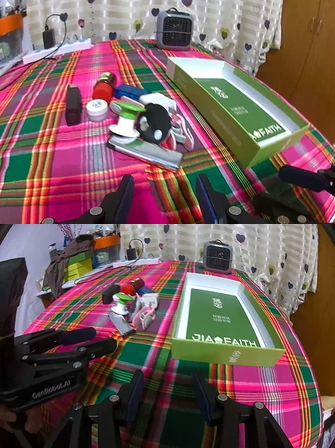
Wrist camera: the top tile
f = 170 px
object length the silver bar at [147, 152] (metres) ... 0.08
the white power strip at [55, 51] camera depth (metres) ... 0.42
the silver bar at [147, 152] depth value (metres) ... 0.16
